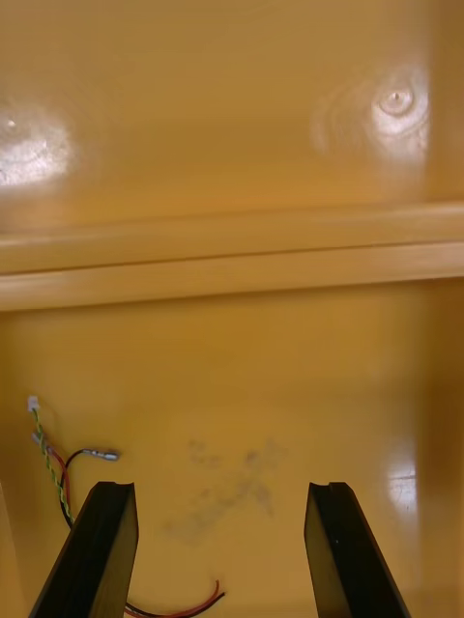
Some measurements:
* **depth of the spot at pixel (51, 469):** 236 millimetres
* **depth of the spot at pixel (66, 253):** 154 millimetres
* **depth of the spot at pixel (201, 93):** 201 millimetres
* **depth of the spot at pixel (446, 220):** 153 millimetres
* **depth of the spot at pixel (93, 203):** 210 millimetres
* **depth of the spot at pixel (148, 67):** 198 millimetres
